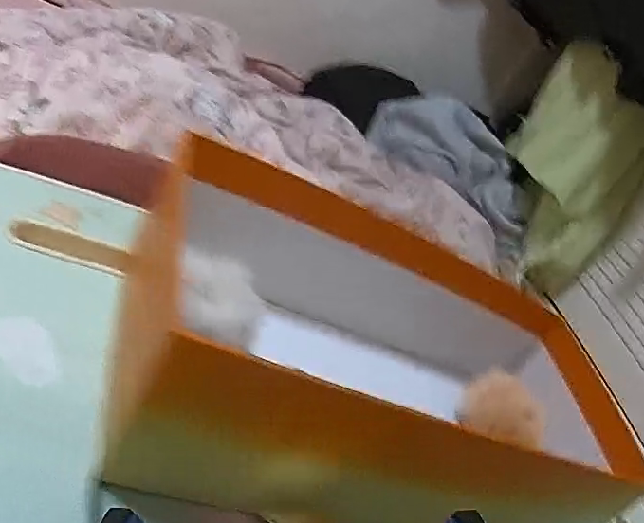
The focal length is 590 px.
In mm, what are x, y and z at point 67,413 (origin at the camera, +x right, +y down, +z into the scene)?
(-84, 48, 175)

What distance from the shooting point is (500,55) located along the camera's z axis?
4.856ft

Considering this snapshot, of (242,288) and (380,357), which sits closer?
(242,288)

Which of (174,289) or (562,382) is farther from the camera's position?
(562,382)

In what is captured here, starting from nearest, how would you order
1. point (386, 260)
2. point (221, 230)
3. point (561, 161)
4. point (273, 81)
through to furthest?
point (221, 230) → point (386, 260) → point (561, 161) → point (273, 81)

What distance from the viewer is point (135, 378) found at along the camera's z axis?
0.153 meters

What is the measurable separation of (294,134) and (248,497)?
948mm

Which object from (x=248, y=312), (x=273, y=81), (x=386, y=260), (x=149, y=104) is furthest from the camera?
(x=273, y=81)

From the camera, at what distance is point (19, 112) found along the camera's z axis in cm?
55.8

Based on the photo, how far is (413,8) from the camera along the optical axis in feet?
4.528

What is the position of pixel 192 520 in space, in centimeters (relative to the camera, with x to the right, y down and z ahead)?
(-4.1, 8.2, 16.9)

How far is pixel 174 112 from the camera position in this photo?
1.995 ft

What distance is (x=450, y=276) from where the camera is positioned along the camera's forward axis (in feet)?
0.999

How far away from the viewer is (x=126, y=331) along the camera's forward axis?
0.629ft

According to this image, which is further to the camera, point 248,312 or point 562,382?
point 562,382

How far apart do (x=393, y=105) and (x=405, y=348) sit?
1.067m

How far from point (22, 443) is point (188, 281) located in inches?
3.43

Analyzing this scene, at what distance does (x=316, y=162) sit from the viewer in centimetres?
99.5

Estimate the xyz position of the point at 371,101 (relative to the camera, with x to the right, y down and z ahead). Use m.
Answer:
(0.116, -0.377, 1.333)

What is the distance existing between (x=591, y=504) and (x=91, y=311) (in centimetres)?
23.5

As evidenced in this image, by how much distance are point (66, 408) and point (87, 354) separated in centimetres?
2.8

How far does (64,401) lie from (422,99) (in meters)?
1.243

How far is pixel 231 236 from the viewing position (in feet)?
0.850
